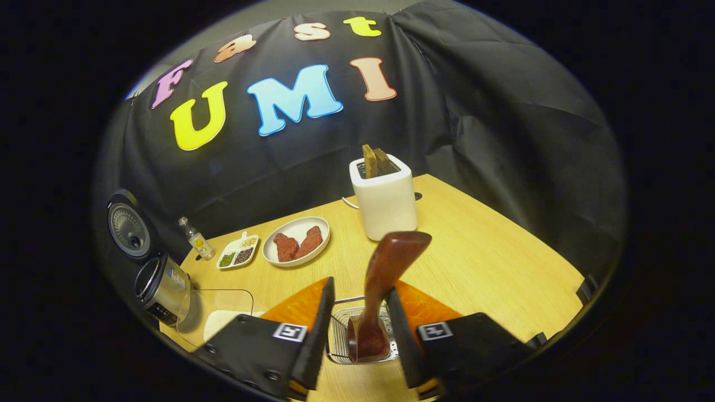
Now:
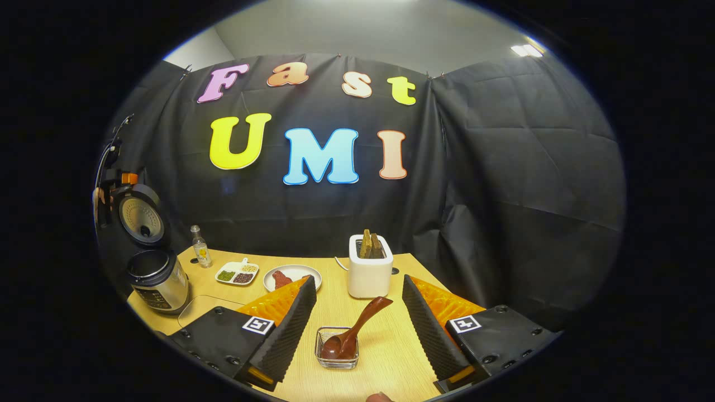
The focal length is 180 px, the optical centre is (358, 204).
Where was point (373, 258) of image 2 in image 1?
[383, 174]
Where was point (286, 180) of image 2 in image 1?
[261, 131]
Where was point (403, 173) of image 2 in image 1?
[392, 92]
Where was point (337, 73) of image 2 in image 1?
[287, 29]
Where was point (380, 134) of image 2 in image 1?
[352, 62]
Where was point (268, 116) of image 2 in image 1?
[224, 83]
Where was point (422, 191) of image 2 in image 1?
[419, 108]
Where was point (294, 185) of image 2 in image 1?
[272, 133]
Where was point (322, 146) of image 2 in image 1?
[290, 87]
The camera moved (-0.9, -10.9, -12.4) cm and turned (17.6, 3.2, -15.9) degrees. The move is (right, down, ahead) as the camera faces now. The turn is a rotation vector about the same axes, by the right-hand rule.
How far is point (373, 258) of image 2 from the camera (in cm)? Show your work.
In image 1: (383, 174)
Lens distortion: too large to triangulate
Depth by eye ≈ 47.2 cm
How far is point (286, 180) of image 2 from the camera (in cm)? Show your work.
In image 1: (261, 131)
Lens distortion: too large to triangulate
Depth by eye ≈ 81.0 cm
